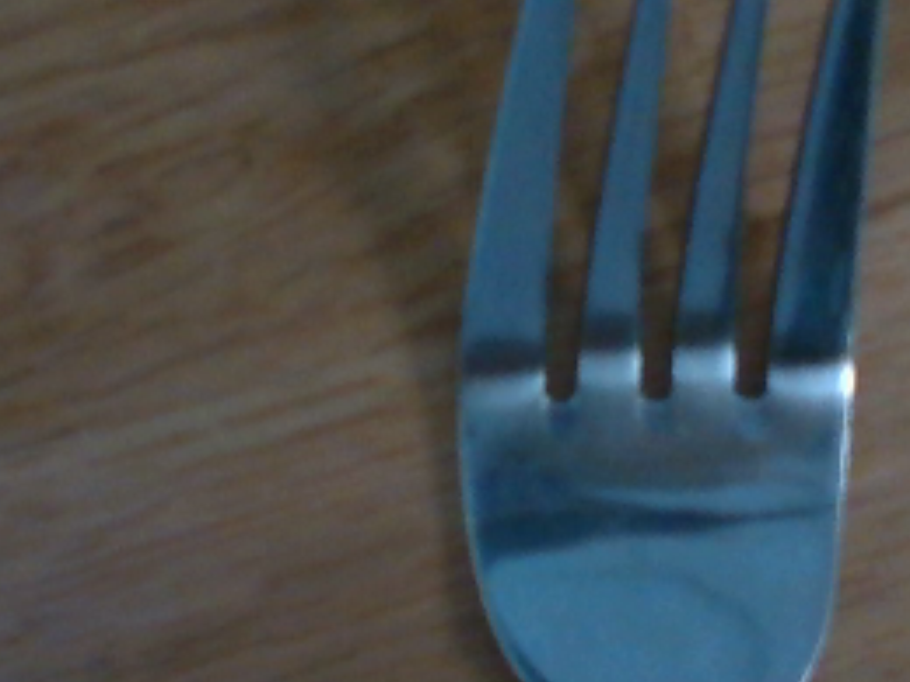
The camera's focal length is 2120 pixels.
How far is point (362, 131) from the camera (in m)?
0.152
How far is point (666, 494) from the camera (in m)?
0.149
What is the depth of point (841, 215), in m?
0.151
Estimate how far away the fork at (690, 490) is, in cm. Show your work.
Real size ≈ 2.7 cm
Edges: (460, 471), (844, 503)
Size in the image = √((844 − 460)² + (503 − 471)²) = 385 px
Depth = focal length × real size ÷ size in the image = 2120 × 2.7 ÷ 385 = 14.9 cm
